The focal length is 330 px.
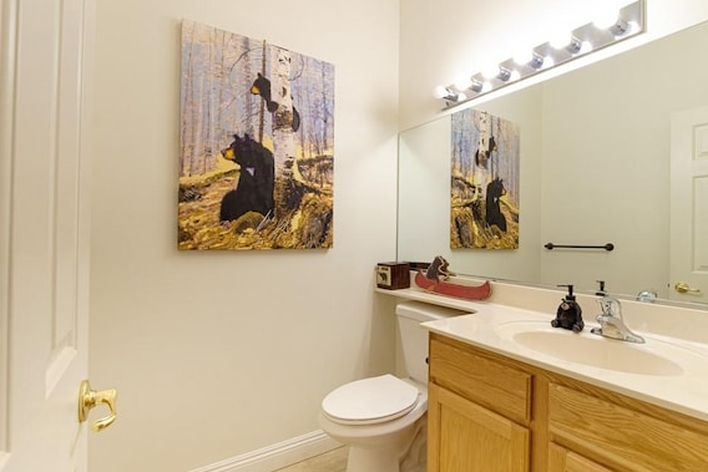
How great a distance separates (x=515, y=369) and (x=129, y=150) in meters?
1.63

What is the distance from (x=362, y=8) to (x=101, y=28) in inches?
53.7

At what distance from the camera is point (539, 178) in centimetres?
149

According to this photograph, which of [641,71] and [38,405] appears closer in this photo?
[38,405]

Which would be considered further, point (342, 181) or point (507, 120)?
point (342, 181)

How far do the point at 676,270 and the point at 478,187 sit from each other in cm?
87

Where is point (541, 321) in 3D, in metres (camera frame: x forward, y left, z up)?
(1.26, -0.72, -0.33)

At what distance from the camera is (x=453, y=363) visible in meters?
1.14

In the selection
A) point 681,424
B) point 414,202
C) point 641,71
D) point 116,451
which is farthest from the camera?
point 414,202

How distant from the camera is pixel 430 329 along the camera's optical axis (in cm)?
118

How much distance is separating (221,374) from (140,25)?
1.56 meters

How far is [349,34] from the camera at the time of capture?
1.98m

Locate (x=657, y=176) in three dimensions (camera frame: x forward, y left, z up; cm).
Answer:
(112, -104, 20)

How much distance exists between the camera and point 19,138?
330 millimetres

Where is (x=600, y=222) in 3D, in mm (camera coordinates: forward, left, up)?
(1270, -953, 53)

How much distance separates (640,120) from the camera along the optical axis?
3.83 feet

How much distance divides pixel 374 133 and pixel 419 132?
28 centimetres

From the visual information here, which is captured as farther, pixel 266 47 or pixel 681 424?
pixel 266 47

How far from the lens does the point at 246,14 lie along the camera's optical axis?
1.65m

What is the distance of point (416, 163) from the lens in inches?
82.1

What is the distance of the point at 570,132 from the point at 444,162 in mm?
680

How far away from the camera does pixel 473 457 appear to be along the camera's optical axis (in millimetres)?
1068

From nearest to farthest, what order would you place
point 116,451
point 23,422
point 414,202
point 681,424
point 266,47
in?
point 23,422
point 681,424
point 116,451
point 266,47
point 414,202
